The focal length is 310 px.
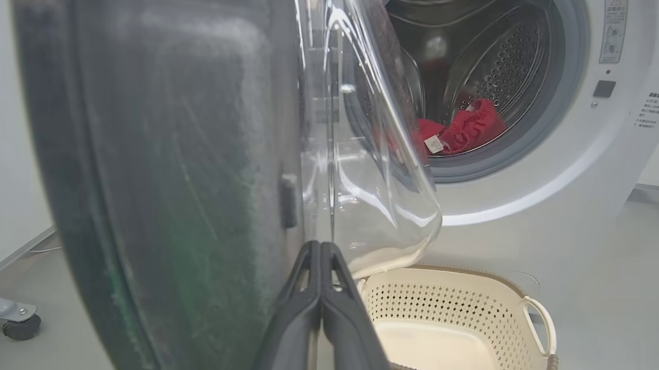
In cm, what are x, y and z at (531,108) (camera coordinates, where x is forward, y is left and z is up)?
(45.7, -29.0, 10.9)

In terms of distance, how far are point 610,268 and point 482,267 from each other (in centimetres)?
45.7

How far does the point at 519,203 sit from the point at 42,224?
1068 millimetres

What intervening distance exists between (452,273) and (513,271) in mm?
107

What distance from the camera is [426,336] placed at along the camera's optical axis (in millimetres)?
567

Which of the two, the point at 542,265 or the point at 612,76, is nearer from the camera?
the point at 612,76

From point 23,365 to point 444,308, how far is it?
0.77 meters

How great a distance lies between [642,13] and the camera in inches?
13.77

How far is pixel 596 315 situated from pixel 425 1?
2.371ft

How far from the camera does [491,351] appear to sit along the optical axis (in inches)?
21.17

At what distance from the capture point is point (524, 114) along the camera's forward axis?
0.47m

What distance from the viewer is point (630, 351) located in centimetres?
55.8

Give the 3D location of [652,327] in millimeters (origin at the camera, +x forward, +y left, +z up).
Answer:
(603, -646, -284)

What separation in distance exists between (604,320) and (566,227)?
30.8 centimetres

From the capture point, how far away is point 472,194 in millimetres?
510

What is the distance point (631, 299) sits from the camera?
2.194ft

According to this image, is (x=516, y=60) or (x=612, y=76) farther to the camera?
(x=516, y=60)

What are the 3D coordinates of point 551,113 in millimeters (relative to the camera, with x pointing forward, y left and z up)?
(426, -297, 96)

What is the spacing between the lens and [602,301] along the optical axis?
661 mm

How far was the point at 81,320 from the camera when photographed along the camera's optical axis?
1.921 ft

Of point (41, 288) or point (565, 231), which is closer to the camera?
point (565, 231)
